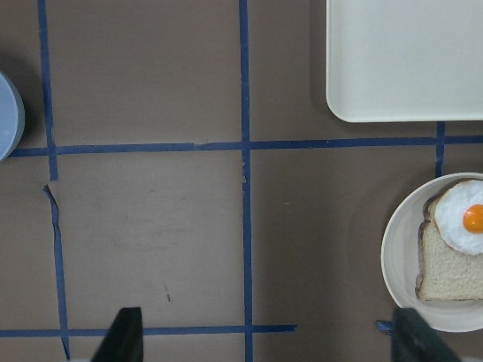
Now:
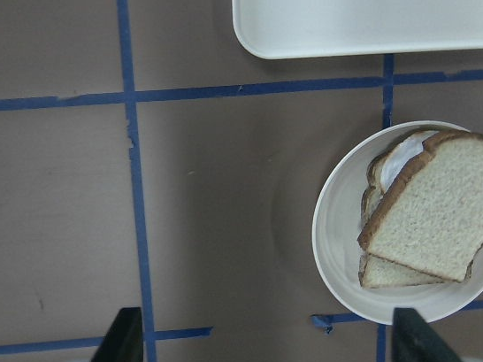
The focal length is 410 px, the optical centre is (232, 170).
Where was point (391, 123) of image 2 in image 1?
[442, 173]
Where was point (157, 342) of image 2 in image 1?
[253, 334]
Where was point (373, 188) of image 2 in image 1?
[429, 221]
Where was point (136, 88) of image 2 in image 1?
[251, 140]
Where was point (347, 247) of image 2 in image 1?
[406, 268]
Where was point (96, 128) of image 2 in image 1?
[221, 168]
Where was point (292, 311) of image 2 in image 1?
[360, 317]
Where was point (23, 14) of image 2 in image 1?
[177, 86]
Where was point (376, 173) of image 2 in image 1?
[431, 210]
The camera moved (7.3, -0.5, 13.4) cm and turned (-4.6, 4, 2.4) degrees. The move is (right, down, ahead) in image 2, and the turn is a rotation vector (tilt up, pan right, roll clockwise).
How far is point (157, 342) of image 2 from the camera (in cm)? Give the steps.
In image 1: (253, 334)
Lens distortion: small
Corrected for the turn = (253, 334) rotated by (4.6, -4, -2.4) degrees = (230, 296)
Shift in x = 230 - 157 = 73 px
Pixels from centre = 230 - 232 = -2 px
Depth = (focal length * move right - pixels from centre * move ahead) / shift = (410 * 7.3 - (-2) * 13.4) / 73 = (2993 - (-26.8)) / 73 = 3019.8 / 73 = 41.4 cm
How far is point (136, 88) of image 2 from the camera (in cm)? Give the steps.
In image 1: (251, 140)
Lens distortion: small
Corrected for the turn = (251, 140) rotated by (4.6, -4, -2.4) degrees = (220, 106)
Shift in x = 220 - 136 = 84 px
Pixels from centre = 220 - 232 = -12 px
Depth = (focal length * move right - pixels from centre * move ahead) / shift = (410 * 7.3 - (-12) * 13.4) / 84 = (2993 - (-160.8)) / 84 = 3153.8 / 84 = 37.5 cm
